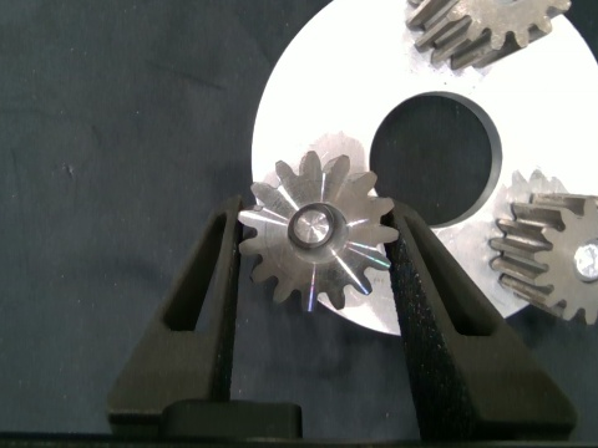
In camera coordinates, the spot at pixel (485, 274) has a depth of 166 mm.
The distance separating the carrier pin at (314, 229) and the white carrier disc at (553, 125) is roughly 114 mm.
The white carrier disc at (553, 125) appears at a camera distance of 162 mm.
Relative to the spot at pixel (434, 296), the carrier pin at (314, 229) is further back by 24 mm.
The real-world distance between the spot at pixel (112, 366) and the spot at pixel (558, 402) is approximately 157 mm.
